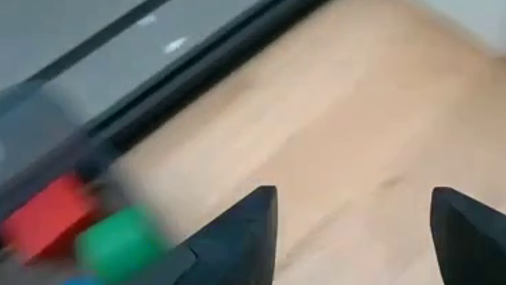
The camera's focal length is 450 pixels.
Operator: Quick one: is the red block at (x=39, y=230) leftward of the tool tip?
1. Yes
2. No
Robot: 1.
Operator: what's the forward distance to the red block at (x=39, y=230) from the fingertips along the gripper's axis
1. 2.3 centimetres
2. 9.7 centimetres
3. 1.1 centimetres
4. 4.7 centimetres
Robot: 2.
